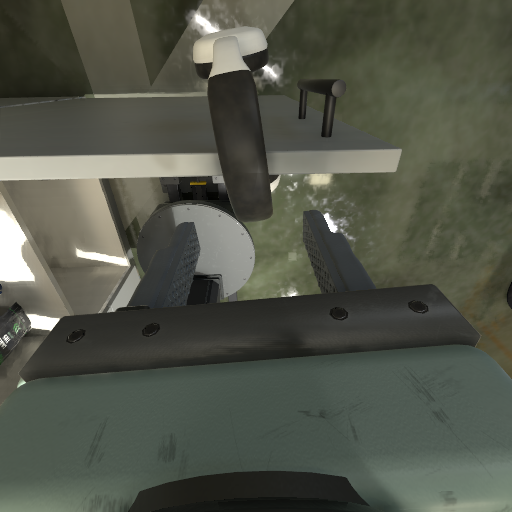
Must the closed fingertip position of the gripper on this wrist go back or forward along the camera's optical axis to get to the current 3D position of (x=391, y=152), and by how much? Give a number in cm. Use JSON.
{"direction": "forward", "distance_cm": 4.0}

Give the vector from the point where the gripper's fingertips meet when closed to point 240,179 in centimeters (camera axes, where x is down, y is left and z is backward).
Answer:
(-4.2, 0.8, -3.6)

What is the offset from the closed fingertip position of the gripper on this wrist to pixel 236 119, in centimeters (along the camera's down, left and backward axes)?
(-7.7, 1.0, -1.9)

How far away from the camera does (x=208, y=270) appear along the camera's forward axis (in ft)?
3.231

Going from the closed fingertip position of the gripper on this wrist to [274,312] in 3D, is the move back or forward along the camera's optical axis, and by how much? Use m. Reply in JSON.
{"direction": "back", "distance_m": 0.090}

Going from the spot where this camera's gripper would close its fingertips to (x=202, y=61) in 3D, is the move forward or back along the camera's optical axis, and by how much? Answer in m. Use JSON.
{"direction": "forward", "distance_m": 0.079}

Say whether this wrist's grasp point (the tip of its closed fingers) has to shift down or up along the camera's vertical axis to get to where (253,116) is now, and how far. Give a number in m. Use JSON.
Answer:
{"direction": "up", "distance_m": 0.079}

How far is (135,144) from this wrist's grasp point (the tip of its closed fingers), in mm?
141

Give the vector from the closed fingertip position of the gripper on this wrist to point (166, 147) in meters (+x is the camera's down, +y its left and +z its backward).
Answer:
(-0.072, 0.068, -0.052)

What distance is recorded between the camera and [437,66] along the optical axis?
0.861 m

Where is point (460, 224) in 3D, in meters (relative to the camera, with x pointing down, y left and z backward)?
(-0.139, -0.905, -1.185)

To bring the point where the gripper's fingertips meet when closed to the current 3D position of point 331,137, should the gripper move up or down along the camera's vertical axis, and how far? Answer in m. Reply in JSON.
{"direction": "up", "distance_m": 0.092}

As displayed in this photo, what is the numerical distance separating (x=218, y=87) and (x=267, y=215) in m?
0.106

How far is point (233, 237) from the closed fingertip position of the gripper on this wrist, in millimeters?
753

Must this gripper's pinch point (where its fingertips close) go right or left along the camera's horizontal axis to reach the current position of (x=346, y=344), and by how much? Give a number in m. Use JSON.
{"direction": "right", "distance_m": 0.025}

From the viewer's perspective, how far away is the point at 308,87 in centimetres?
28.6

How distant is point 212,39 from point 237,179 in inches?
5.34

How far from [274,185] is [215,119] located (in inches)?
6.00

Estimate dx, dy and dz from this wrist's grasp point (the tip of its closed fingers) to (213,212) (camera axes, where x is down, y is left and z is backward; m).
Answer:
(-0.124, 0.132, -0.695)

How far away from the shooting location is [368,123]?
947 mm
